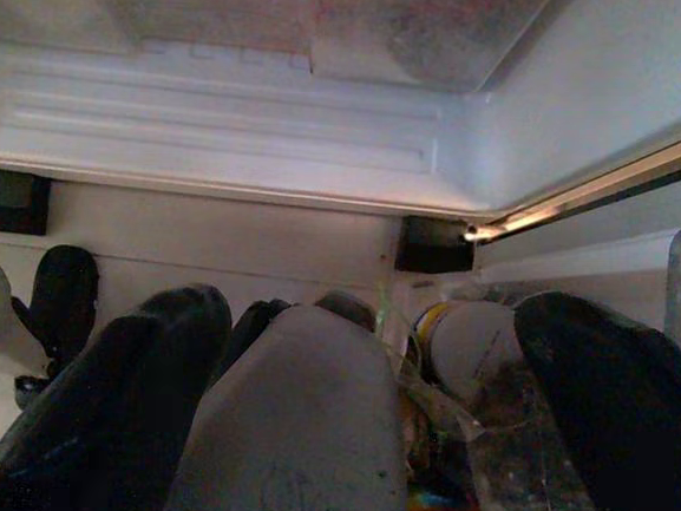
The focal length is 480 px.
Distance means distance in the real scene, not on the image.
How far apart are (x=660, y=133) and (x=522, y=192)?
0.167m

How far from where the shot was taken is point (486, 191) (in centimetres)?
47.8

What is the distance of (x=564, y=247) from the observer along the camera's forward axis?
360 mm

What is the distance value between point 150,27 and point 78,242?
0.286m

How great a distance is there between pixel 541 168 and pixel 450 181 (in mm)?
127

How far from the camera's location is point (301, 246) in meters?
0.589

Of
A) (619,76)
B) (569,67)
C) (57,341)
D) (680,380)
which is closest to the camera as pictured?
(680,380)

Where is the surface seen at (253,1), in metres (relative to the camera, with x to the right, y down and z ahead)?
(-0.072, -0.208, 0.392)

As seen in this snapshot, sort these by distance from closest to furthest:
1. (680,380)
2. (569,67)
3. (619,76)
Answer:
(680,380) → (619,76) → (569,67)

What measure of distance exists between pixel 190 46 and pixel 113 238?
0.258 metres

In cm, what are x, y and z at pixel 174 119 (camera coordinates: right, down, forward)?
(-17.0, -13.8, 48.7)

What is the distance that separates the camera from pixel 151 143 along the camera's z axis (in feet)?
1.589

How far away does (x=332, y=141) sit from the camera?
503 mm

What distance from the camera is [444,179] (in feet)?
1.643

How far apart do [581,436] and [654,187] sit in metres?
0.227

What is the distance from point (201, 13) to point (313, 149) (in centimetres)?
16.2

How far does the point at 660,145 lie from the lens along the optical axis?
25.0cm

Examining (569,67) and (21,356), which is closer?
(569,67)

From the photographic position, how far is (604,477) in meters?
0.076

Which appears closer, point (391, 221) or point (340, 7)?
point (340, 7)

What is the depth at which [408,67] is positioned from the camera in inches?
17.76

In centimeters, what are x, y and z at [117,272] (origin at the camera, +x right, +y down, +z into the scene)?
(-27.8, 2.1, 59.4)

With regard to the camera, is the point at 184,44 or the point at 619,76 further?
the point at 184,44
